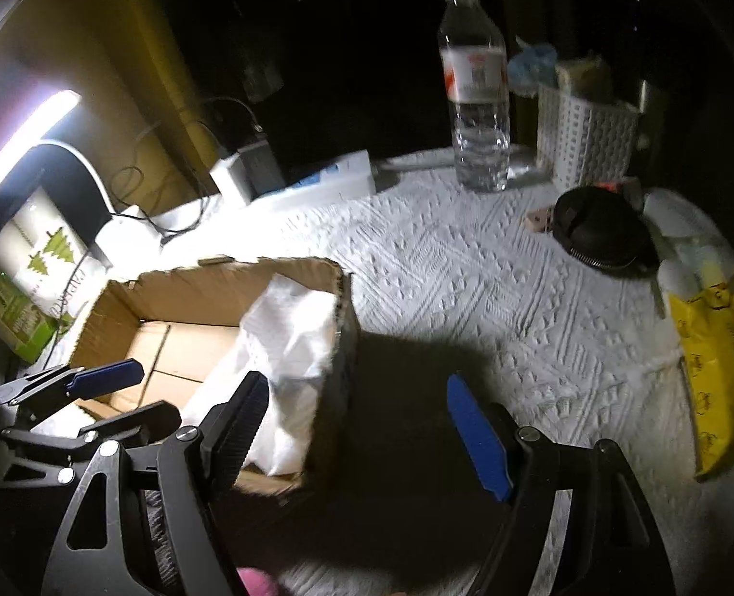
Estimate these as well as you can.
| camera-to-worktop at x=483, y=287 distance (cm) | 21.7 |
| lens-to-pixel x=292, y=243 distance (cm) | 29.5 |
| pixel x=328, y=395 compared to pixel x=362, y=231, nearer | pixel x=328, y=395 |
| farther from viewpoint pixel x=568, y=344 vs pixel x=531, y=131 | pixel x=531, y=131 |
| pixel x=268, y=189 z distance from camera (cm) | 32.1 |
